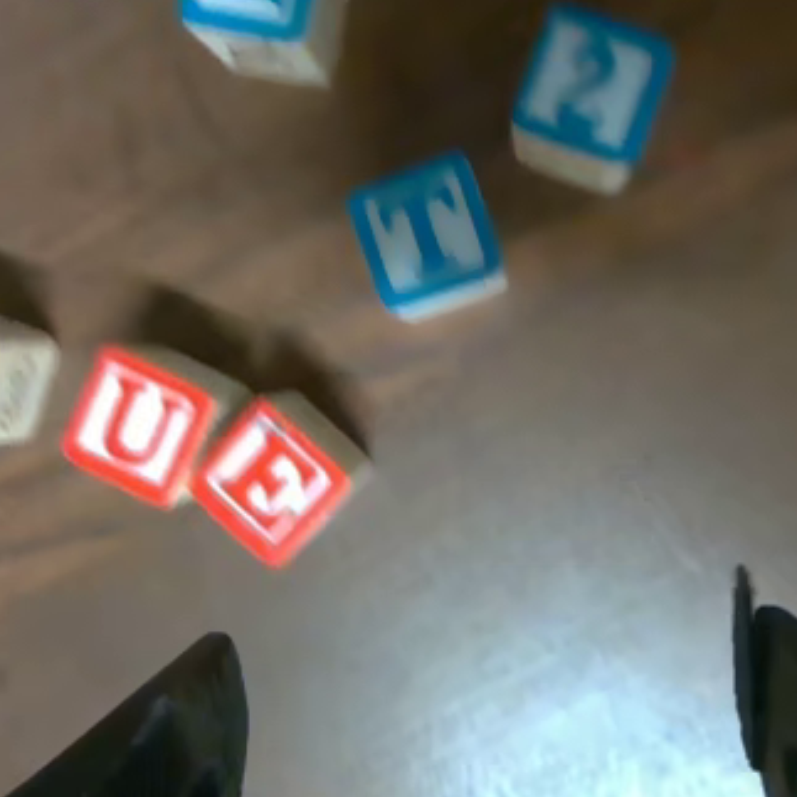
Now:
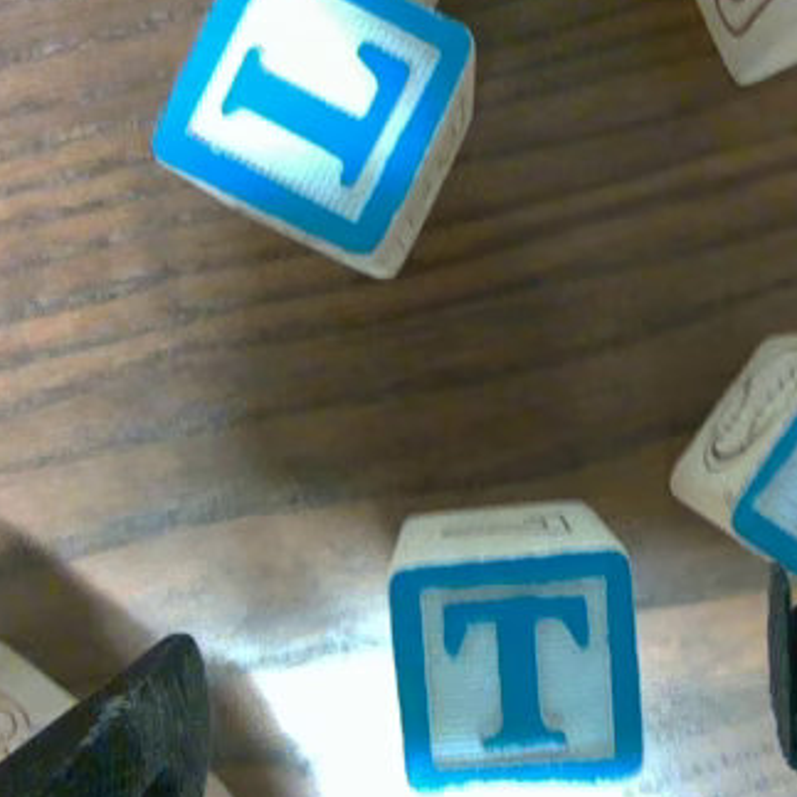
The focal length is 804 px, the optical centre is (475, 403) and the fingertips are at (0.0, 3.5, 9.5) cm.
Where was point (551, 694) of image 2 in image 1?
[444, 239]
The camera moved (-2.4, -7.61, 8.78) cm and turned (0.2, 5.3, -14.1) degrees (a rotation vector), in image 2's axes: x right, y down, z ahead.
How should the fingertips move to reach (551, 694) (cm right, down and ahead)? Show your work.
In image 1: (444, 239)
Lens distortion: small
Without the rotation = (444, 239) rotated by (-0.2, -5.3, 14.1) degrees = (411, 229)
Shift in y = 229 − 694 = -465 px
Pixels from centre = 229 − 403 = -174 px
Depth = (focal length × move down − pixels from centre × move ahead) ÷ shift = (804 × (-7.61) − (-174) × 8.78) ÷ (-465) = (-6118.44 − (-1527.72)) ÷ (-465) = -4590.72 ÷ (-465) = 9.9 cm
Right of the camera = (x − centre x) × depth ÷ focal length = (551 − 475) × 9.9 ÷ 804 = 0.9 cm
Down from the camera = (y − centre y) × depth ÷ focal length = (694 − 403) × 9.9 ÷ 804 = 3.6 cm
From the fingertips = (right, down, depth) − fingertips = (0.9, 3.6, 9.9) − (0.0, 3.5, 9.5) = (0.9, 0.1, 0.4) cm
Would closing now pinch that exact spot? yes
